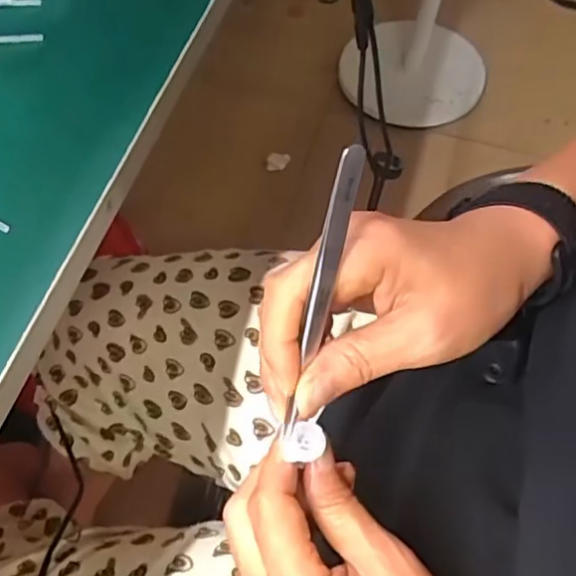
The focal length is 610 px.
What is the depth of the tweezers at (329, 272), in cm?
23.9
